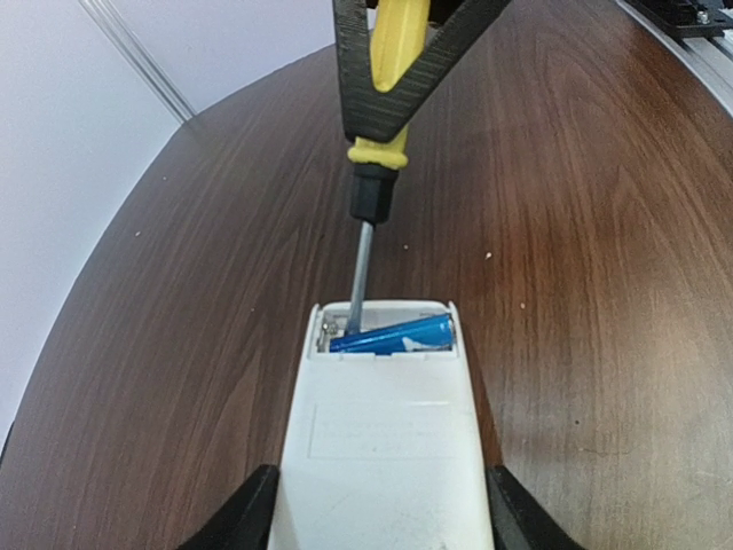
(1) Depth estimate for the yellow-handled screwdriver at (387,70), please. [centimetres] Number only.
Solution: 10
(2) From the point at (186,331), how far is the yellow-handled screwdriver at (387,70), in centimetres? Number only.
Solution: 20
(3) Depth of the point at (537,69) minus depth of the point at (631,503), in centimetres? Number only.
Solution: 15
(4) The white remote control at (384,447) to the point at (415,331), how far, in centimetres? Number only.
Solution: 5
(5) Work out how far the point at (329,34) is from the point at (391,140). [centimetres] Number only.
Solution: 54
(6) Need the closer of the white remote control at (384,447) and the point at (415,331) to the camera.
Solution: white remote control at (384,447)
